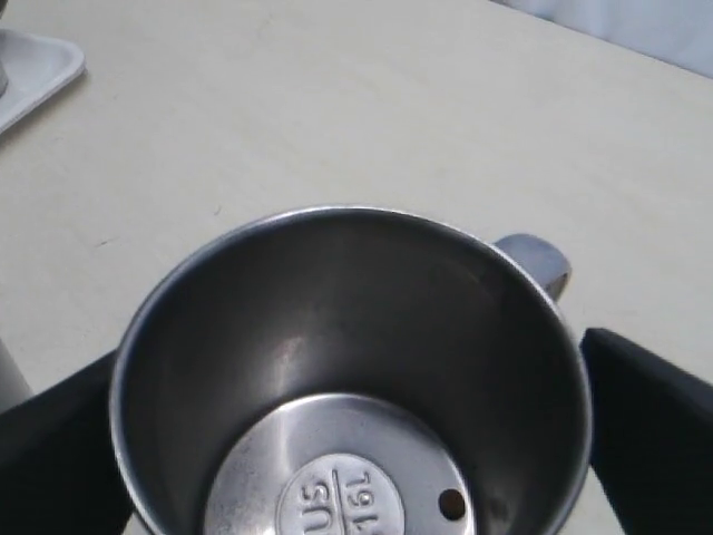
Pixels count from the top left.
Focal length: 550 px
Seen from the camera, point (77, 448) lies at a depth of 8.4 centimetres.
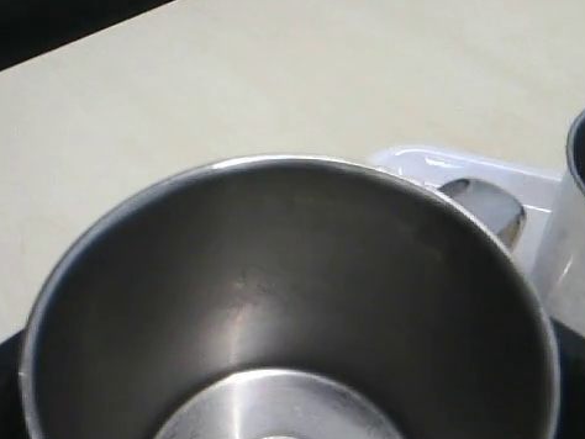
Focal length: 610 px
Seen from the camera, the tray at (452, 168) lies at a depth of 30.3 centimetres.
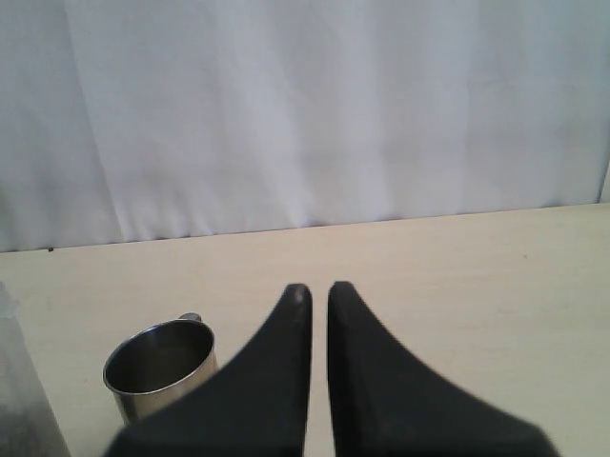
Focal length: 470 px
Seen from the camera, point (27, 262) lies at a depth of 75.2 centimetres.
